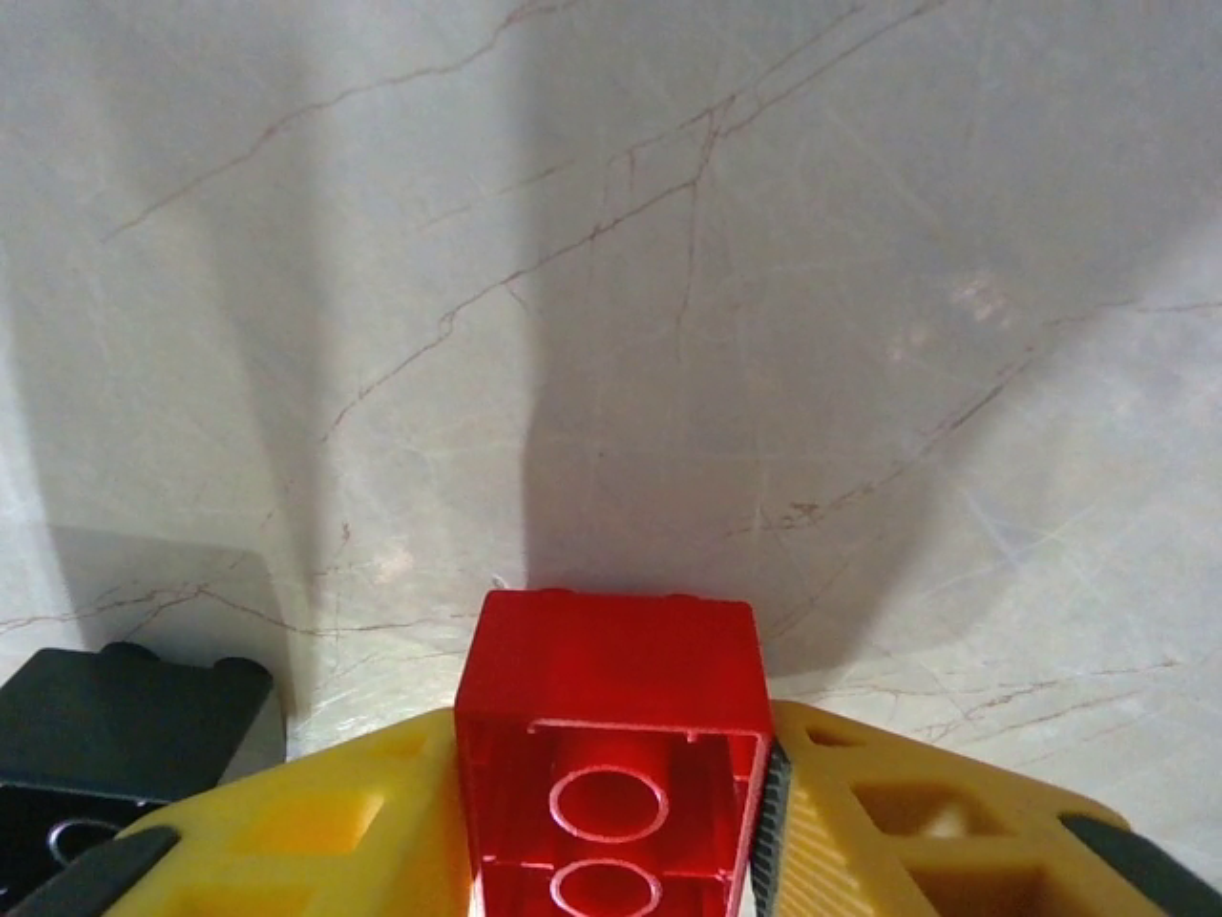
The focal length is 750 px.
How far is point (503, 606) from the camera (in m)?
0.089
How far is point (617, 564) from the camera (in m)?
0.093
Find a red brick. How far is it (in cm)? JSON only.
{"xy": [611, 669], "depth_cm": 8.1}
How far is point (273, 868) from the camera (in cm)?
5.8
